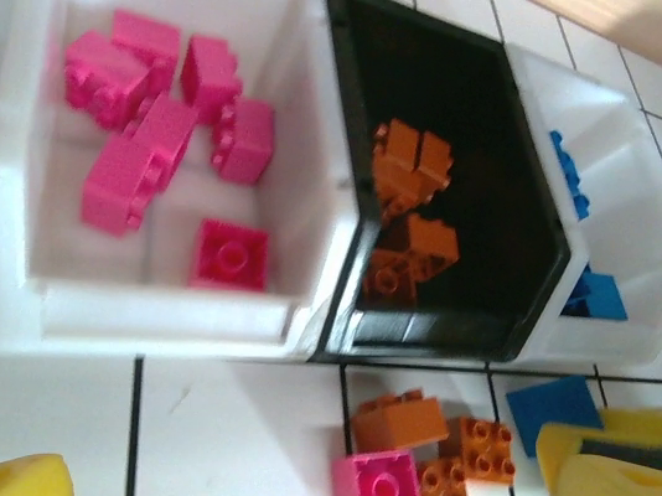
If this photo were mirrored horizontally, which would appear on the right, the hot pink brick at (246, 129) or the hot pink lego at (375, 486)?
the hot pink brick
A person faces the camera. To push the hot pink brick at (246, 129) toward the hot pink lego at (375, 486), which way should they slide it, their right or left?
left
